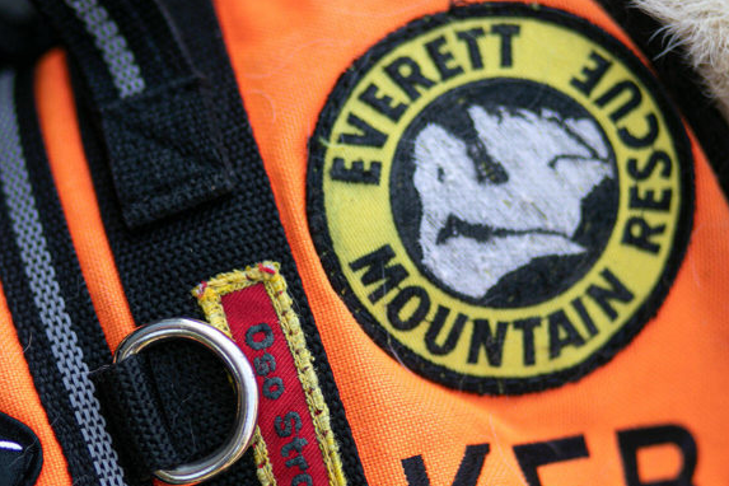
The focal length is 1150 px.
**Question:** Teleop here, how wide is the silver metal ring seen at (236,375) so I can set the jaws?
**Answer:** Approx. 3.4 cm.

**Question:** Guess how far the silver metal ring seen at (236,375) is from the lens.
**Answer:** Approx. 25.0 cm.

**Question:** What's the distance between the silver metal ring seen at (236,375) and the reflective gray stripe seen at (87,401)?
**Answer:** Approx. 3.5 cm.

